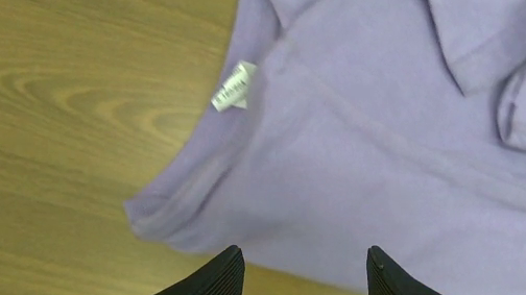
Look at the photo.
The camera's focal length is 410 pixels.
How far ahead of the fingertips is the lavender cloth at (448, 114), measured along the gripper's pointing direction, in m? 0.113
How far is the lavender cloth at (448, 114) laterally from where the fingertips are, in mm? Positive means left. -82
